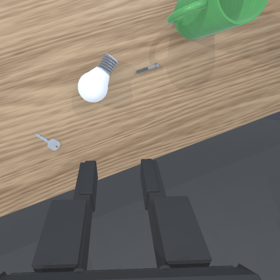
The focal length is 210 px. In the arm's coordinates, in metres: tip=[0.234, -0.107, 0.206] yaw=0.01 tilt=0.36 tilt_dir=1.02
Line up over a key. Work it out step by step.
Key: pixel (50, 143)
Where the gripper would land: (92, 117)
Gap right in the picture ≈ -0.079 m
Gap up in the picture ≈ -0.042 m
Picture right, in the arm's axes = (cos(yaw), sin(yaw)) = (cos(0.01), sin(0.01)) = (1.000, 0.010)
Picture up, in the arm's axes = (-sin(yaw), cos(yaw)) = (-0.010, 1.000)
Move = gap right × picture right + gap up × picture up = -0.079 × (1.000, 0.010) + (-0.042) × (-0.010, 1.000) = (-0.079, -0.043) m
New position = tip + move = (0.234, -0.107) + (-0.079, -0.043) = (0.155, -0.150) m
Length of the move = √((-0.079)² + (-0.043)²) = 0.090 m
Lined up before moving (within 0.02 m)? 0.090 ≥ 0.02, so no
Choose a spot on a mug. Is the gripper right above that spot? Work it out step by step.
Mug: pixel (213, 16)
Where the gripper would land: (92, 117)
Gap right in the picture ≈ 0.162 m
Gap up in the picture ≈ 0.143 m
Picture right, in the arm's axes = (cos(yaw), sin(yaw)) = (cos(0.01), sin(0.01)) = (1.000, 0.010)
Picture up, in the arm's axes = (-sin(yaw), cos(yaw)) = (-0.010, 1.000)
Move = gap right × picture right + gap up × picture up = 0.162 × (1.000, 0.010) + 0.143 × (-0.010, 1.000) = (0.161, 0.145) m
New position = tip + move = (0.234, -0.107) + (0.161, 0.145) = (0.395, 0.038) m
Length of the move = √(0.161² + 0.145²) = 0.217 m
Lined up (within 0.02 m)? 0.217 ≥ 0.02, so no
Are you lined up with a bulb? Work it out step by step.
Bulb: pixel (97, 80)
Where the gripper would land: (92, 117)
Gap right in the picture ≈ 0.007 m
Gap up in the picture ≈ 0.065 m
Picture right, in the arm's axes = (cos(yaw), sin(yaw)) = (cos(0.01), sin(0.01)) = (1.000, 0.010)
Picture up, in the arm's axes = (-sin(yaw), cos(yaw)) = (-0.010, 1.000)
Move = gap right × picture right + gap up × picture up = 0.007 × (1.000, 0.010) + 0.065 × (-0.010, 1.000) = (0.006, 0.065) m
New position = tip + move = (0.234, -0.107) + (0.006, 0.065) = (0.240, -0.042) m
Length of the move = √(0.006² + 0.065²) = 0.065 m
Lined up (within 0.02 m)? 0.065 ≥ 0.02, so no
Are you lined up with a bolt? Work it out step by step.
Bolt: pixel (147, 68)
Where the gripper would land: (92, 117)
Gap right in the picture ≈ 0.104 m
Gap up in the picture ≈ 0.082 m
Picture right, in the arm's axes = (cos(yaw), sin(yaw)) = (cos(0.01), sin(0.01)) = (1.000, 0.010)
Picture up, in the arm's axes = (-sin(yaw), cos(yaw)) = (-0.010, 1.000)
Move = gap right × picture right + gap up × picture up = 0.104 × (1.000, 0.010) + 0.082 × (-0.010, 1.000) = (0.103, 0.083) m
New position = tip + move = (0.234, -0.107) + (0.103, 0.083) = (0.337, -0.024) m
Length of the move = √(0.103² + 0.083²) = 0.132 m
Lined up (within 0.02 m)? 0.132 ≥ 0.02, so no
